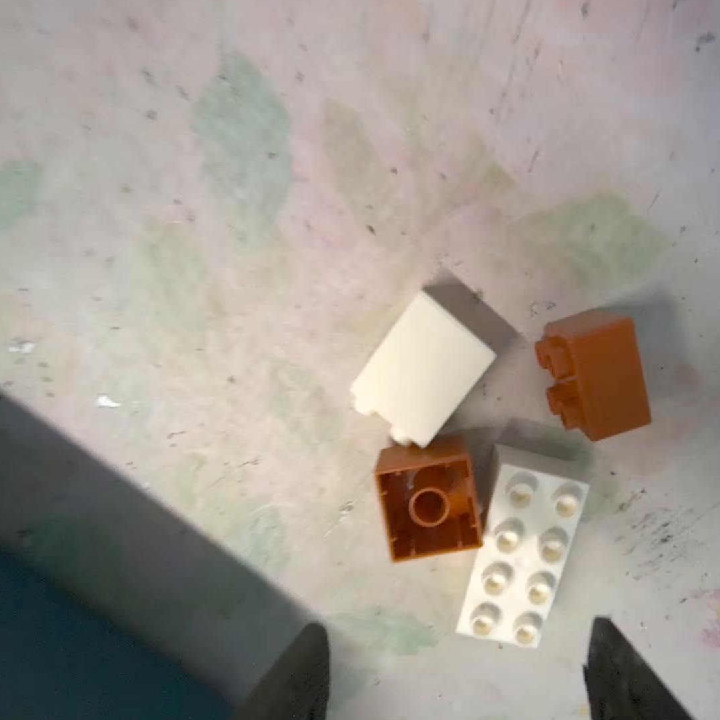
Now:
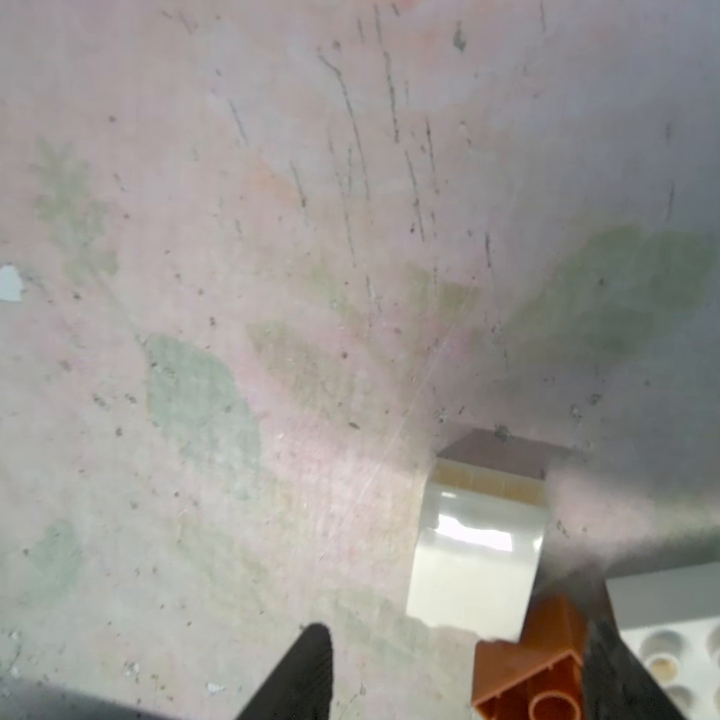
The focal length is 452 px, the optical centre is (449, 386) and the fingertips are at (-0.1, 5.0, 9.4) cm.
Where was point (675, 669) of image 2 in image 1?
[526, 503]
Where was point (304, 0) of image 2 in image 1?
out of view
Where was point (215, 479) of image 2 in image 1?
[223, 208]
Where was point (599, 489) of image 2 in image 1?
[522, 373]
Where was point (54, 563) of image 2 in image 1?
out of view
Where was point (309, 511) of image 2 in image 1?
[295, 279]
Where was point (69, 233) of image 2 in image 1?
out of view
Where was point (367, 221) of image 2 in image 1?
[463, 82]
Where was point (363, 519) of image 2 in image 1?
[338, 309]
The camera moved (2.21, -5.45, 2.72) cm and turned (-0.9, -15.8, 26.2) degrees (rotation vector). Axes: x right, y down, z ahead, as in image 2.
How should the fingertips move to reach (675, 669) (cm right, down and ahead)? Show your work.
In image 1: (526, 503)
Lens distortion: small
With the camera's turn undone = (526, 503) rotated by (0.9, 15.8, -26.2) degrees = (708, 427)
Disparity in y = 427 - 669 = -242 px
Pixels from centre = 427 - 386 = 41 px
Depth = (focal length × move down - pixels from centre × move ahead) / disparity = (452 × (-5.45) - 41 × 2.72) / (-242) = (-2463.4 - 111.52) / (-242) = -2574.92 / (-242) = 10.6 cm
Right of the camera ≈ 5.3 cm
Down from the camera ≈ 6.2 cm
Offset = (right, down, depth) - fingertips = (5.3, 6.2, 10.6) - (-0.1, 5.0, 9.4) = (5.4, 1.2, 1.2) cm
Between the fingers? no
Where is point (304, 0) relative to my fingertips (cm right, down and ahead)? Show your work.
In image 1: out of view, so can't triangulate
Depth by eye ≈ 10.2 cm
Right of the camera ≈ -3.3 cm
Down from the camera ≈ -8.2 cm
Offset = (right, down, depth) - fingertips = (-3.3, -8.2, 10.2) - (-0.1, 5.0, 9.4) = (-3.2, -13.2, 0.8) cm
Between the fingers? no
